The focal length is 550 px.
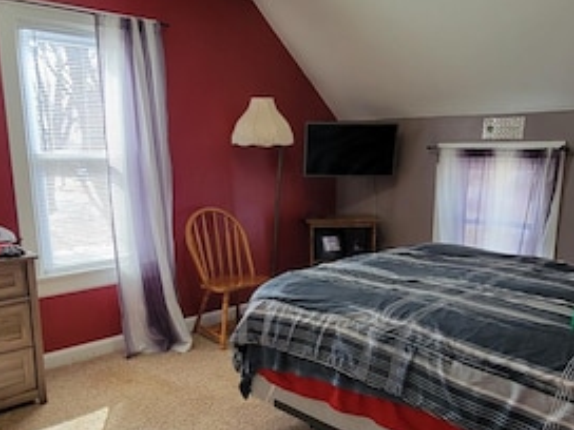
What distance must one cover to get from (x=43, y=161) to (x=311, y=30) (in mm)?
2163

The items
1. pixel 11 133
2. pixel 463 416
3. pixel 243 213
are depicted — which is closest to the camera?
pixel 463 416

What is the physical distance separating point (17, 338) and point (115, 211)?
1040 millimetres

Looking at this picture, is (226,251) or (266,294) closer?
(266,294)

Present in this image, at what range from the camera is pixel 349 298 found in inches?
88.2

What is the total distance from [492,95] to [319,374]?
2.64m

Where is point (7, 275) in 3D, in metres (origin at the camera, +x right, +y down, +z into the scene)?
(-1.38, 0.31, 2.65)

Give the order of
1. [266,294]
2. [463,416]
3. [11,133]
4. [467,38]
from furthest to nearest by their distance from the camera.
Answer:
[467,38] → [11,133] → [266,294] → [463,416]

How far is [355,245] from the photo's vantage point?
462cm

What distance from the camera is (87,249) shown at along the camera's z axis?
3448 mm

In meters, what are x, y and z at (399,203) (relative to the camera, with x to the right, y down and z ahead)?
(0.94, -0.07, 4.66)

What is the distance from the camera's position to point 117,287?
11.6 ft

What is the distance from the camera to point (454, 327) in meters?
1.90

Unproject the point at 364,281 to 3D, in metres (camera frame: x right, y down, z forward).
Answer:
(0.35, 0.32, 2.49)

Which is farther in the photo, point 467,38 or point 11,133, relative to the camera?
point 467,38

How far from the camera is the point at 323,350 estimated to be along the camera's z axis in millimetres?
2114

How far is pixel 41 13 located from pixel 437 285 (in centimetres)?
260

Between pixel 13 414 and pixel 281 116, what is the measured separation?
8.55 feet

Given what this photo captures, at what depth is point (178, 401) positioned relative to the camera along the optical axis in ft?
9.36

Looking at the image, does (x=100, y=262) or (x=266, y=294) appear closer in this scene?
(x=266, y=294)

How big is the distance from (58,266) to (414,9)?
108 inches

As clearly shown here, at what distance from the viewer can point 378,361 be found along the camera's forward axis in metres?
1.94

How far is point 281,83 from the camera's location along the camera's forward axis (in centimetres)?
447
